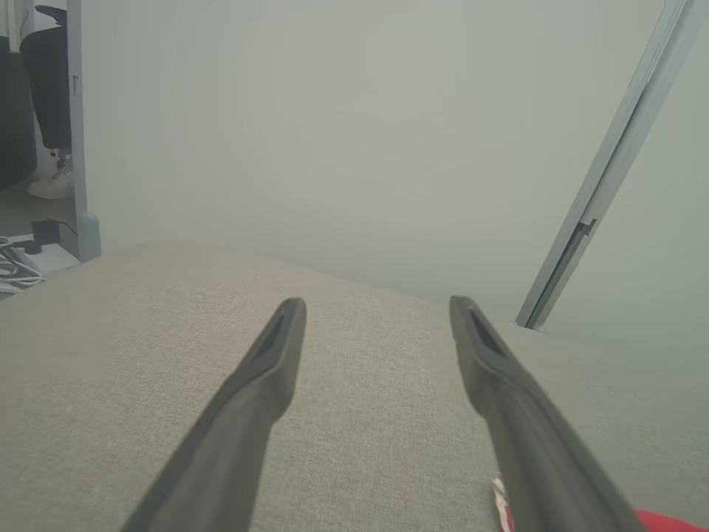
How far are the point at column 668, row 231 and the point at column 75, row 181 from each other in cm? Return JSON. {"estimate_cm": 121.8}
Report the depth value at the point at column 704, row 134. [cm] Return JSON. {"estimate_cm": 59.4}
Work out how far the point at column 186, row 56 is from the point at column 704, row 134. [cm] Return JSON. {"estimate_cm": 94.9}
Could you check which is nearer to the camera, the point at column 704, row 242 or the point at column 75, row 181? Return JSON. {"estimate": "point at column 704, row 242"}
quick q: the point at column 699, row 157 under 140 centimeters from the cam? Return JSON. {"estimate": true}
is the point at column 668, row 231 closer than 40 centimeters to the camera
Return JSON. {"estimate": false}
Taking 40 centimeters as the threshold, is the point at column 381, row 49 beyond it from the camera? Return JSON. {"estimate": true}
